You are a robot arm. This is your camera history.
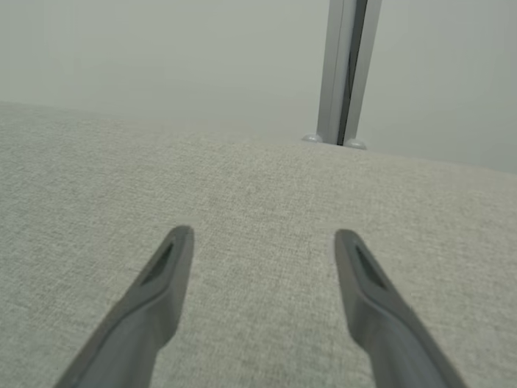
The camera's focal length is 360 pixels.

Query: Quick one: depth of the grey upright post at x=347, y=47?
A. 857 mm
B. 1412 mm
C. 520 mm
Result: C
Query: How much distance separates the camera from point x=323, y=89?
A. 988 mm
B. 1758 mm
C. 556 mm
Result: C
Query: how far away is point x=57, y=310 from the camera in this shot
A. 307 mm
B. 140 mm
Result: B
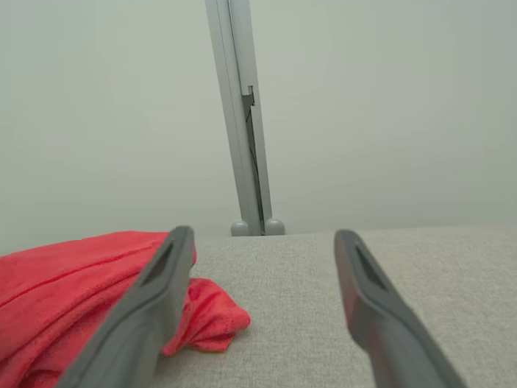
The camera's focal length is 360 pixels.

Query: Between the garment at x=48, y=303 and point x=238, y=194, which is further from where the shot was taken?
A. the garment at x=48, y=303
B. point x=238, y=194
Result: B
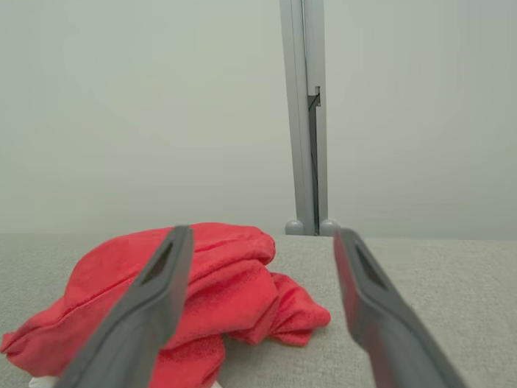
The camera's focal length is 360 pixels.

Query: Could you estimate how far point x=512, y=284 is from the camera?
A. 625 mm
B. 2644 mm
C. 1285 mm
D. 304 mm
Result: D
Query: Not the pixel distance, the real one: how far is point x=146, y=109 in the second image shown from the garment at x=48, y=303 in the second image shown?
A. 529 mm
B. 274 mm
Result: A
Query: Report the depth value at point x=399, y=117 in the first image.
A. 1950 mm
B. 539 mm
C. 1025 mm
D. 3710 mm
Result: B
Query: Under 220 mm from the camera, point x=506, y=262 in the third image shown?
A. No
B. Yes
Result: A
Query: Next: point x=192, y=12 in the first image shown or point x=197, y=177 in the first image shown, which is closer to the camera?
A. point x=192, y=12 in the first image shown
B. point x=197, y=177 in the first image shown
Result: B
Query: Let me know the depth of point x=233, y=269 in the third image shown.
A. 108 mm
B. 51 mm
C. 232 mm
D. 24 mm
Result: C
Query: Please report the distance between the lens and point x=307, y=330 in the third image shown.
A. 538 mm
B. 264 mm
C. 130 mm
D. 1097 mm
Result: B
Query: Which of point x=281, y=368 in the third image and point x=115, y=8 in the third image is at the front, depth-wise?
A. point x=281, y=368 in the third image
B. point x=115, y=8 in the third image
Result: A
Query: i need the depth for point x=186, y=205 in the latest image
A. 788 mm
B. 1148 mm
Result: A
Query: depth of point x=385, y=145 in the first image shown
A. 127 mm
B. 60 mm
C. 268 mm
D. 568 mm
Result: D
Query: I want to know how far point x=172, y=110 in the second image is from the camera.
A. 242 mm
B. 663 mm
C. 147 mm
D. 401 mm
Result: B
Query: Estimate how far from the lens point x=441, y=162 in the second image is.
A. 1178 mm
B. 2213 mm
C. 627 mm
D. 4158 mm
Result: C
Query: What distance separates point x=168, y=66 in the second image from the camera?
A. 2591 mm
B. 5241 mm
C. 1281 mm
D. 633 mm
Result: D
